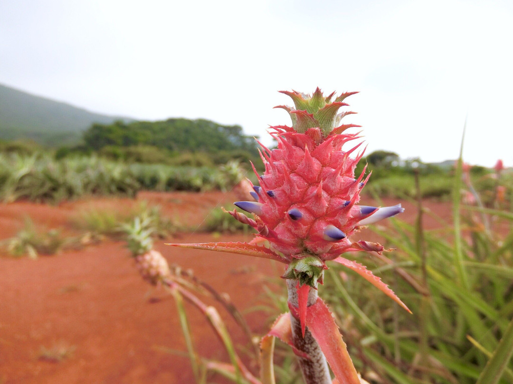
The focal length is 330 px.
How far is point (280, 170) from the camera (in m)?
0.18
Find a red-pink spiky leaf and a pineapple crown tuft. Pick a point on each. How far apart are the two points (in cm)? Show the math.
Red-pink spiky leaf: at (235, 249), depth ≈ 17.1 cm
Pineapple crown tuft: at (318, 114), depth ≈ 17.4 cm
Gap across the image ≈ 8.2 cm
Depth gap = 17.4 - 17.1 = 0.3 cm
Straight-line distance = √(gap across the image² + depth gap²) = √(8.2² + 0.3²) = 8.2 cm
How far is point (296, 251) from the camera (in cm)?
17.7
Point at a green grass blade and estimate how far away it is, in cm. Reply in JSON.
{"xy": [457, 218], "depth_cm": 54.8}
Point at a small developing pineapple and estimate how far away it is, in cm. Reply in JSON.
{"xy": [311, 189], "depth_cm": 17.5}
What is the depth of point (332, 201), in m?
0.18
